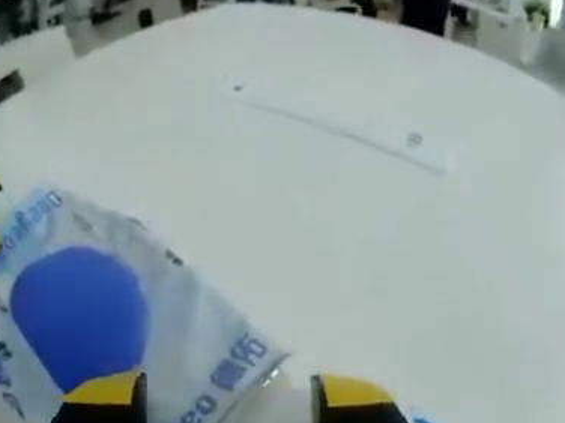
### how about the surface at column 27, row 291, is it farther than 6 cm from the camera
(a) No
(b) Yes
b

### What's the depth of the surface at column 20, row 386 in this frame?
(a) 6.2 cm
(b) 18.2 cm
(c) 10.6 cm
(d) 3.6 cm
c

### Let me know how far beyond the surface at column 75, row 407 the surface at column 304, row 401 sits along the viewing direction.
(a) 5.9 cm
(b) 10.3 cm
a

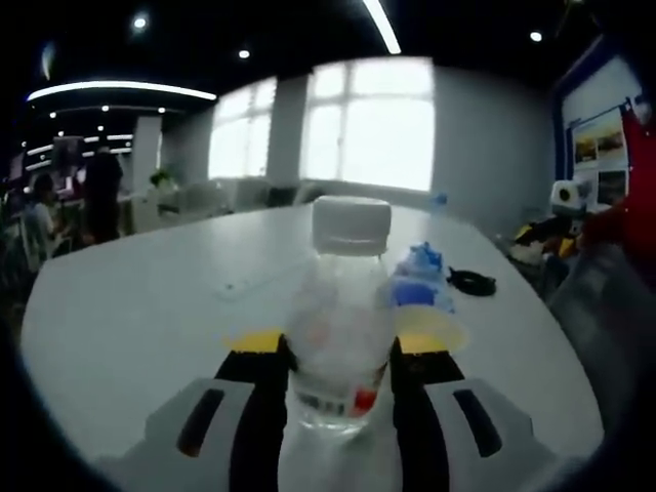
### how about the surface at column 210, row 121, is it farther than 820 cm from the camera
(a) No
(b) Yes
a

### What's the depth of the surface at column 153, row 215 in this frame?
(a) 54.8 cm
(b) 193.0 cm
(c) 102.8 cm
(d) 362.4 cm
b

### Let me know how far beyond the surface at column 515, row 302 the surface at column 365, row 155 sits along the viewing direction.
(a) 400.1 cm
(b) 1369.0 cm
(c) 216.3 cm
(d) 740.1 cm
c

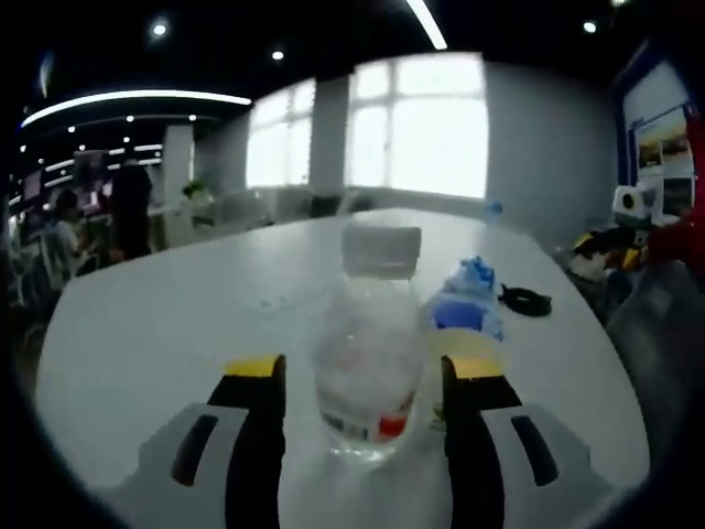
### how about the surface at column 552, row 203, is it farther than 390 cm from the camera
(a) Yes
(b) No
b

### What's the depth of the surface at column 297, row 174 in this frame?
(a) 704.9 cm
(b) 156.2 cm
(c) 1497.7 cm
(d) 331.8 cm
d

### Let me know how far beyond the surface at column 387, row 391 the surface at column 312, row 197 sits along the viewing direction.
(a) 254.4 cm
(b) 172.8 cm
a

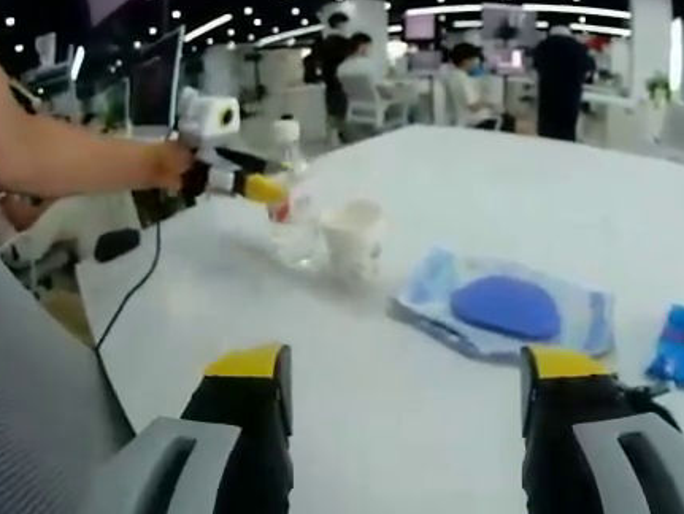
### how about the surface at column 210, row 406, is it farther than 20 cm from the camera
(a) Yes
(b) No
b

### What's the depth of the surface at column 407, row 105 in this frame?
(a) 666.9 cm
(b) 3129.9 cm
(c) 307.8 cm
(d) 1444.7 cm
c

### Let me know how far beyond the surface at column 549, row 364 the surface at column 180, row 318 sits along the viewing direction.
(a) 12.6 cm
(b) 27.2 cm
b

